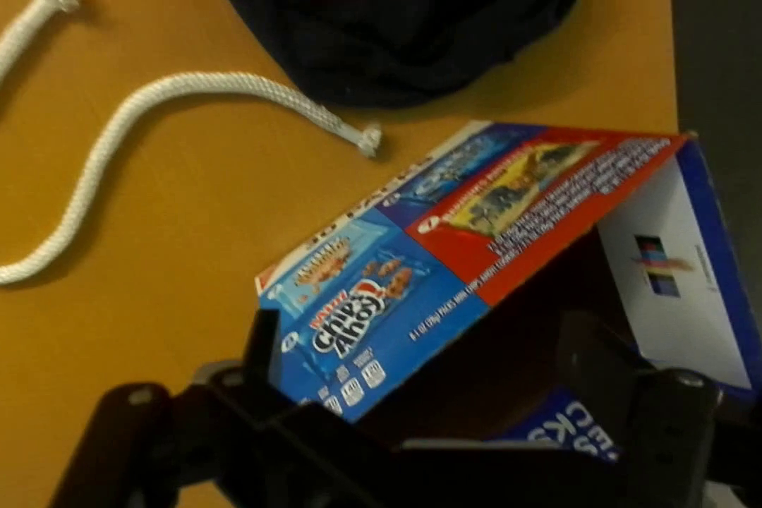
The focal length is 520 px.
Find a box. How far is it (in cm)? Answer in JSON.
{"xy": [392, 281], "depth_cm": 30.6}
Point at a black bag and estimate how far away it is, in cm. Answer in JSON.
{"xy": [386, 53], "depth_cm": 38.4}
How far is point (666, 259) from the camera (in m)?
0.29
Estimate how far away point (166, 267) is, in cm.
44.3
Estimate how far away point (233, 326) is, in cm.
47.1
